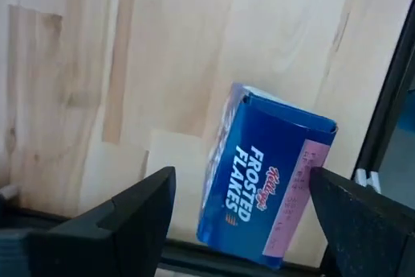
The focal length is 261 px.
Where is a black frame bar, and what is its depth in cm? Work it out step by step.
Pixel: (393, 92)
Edges: (385, 78), (409, 87)
Span in pixels = sqrt((409 - 385)**2 + (87 - 78)**2) = 26 px
True span ~ 2.2 cm
Depth = focal length * true span / span in pixels = 261 * 2.2 / 26 = 22.1 cm
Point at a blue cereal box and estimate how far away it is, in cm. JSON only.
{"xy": [265, 187], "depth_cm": 11.2}
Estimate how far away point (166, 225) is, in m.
0.095
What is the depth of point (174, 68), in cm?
21.9
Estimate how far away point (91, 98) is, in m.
0.226
